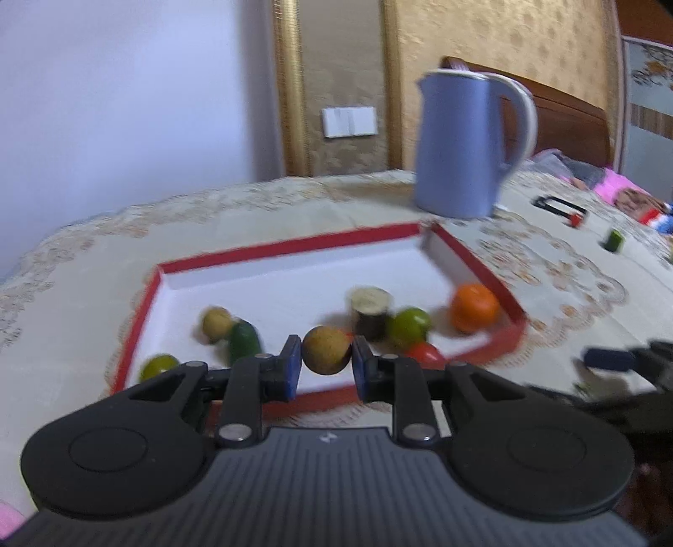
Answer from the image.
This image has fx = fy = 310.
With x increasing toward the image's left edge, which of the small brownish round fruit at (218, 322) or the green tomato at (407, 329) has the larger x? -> The small brownish round fruit
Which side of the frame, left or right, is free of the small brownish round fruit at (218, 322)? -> Right
